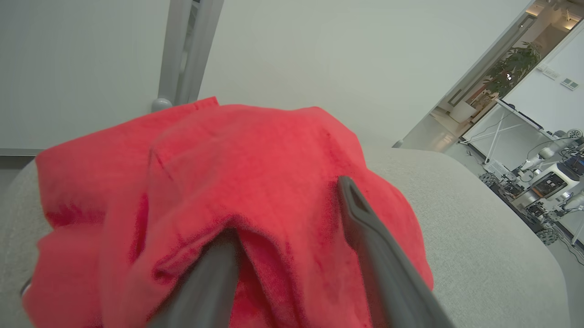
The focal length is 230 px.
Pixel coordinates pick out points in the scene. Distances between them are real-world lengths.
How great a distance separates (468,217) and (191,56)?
62.8 centimetres

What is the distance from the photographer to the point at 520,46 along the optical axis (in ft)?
10.052

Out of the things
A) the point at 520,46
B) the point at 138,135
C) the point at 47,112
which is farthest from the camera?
the point at 520,46

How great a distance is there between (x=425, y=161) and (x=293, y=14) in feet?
1.583

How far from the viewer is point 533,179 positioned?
156.9cm

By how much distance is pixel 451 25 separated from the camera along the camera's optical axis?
65.0 cm

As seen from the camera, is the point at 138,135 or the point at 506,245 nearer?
the point at 138,135

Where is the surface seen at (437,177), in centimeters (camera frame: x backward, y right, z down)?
(-51.8, 34.3, 3.4)

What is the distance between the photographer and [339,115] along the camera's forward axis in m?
0.754

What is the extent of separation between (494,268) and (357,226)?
1.343 feet

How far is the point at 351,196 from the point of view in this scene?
0.309ft

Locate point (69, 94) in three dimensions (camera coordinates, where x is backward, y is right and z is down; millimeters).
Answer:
(-390, -407, -128)

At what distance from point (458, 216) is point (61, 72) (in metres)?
0.748

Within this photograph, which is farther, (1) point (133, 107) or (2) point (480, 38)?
(2) point (480, 38)

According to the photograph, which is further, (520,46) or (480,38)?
(520,46)

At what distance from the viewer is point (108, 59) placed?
38.1cm

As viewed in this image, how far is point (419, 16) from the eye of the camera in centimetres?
58.2

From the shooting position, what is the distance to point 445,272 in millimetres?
267

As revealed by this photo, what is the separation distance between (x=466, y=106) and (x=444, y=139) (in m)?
1.272

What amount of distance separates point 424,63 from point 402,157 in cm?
42.4

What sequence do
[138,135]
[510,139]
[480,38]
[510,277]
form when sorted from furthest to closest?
[510,139] > [480,38] > [510,277] > [138,135]

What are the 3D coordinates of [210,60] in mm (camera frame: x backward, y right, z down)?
(-459, -169, -214)

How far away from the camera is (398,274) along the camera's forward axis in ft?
0.200
